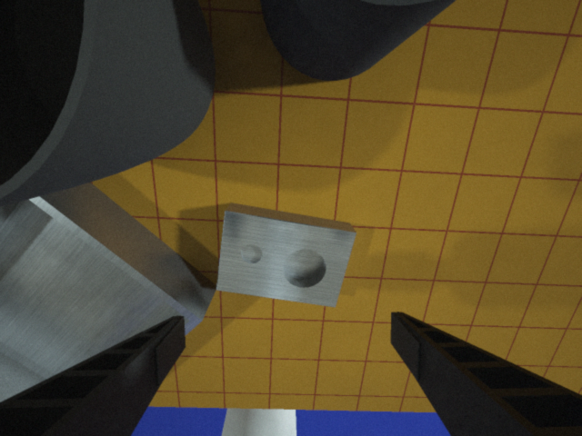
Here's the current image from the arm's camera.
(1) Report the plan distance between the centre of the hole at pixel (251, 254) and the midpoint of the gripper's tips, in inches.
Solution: 1.1
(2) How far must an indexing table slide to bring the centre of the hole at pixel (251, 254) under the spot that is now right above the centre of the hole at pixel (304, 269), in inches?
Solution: 1.6
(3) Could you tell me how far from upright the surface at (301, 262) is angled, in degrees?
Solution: 90
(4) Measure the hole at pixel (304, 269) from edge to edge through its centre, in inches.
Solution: 1.3
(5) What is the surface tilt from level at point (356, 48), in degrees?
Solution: 90
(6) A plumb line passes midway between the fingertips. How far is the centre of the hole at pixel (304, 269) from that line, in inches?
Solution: 0.5
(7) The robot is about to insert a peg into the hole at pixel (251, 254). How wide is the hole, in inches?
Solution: 0.6
